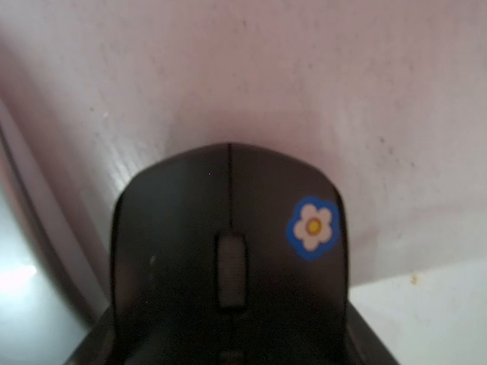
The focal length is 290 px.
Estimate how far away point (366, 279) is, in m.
0.10
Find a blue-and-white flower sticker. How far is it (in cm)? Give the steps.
Location: (315, 221)
Edges: (289, 222), (339, 236)
Size in pixels = sqrt((339 - 289)**2 + (236 - 222)**2) = 52 px
Real size ~ 1.3 cm
Depth = focal length * real size / size in pixels = 290 * 1.3 / 52 = 7.2 cm
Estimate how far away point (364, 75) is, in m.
0.07
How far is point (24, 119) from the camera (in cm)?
7.6
